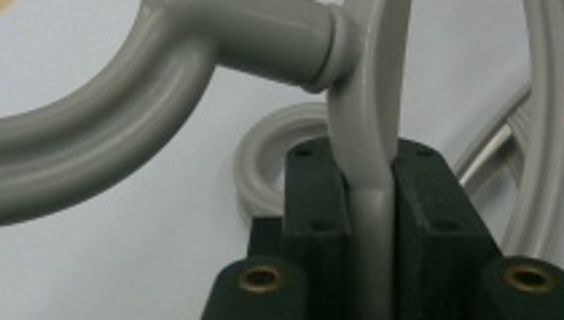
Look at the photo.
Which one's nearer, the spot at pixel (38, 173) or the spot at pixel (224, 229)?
The spot at pixel (38, 173).
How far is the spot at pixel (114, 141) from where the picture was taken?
6.7 centimetres.
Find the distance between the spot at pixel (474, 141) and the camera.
26.3 centimetres.
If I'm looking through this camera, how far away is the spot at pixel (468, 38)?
29.5 centimetres.
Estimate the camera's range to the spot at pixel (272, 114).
27.4 centimetres.
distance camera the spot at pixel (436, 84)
28.3 centimetres.
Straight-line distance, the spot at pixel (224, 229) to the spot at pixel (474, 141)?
12.1 centimetres.
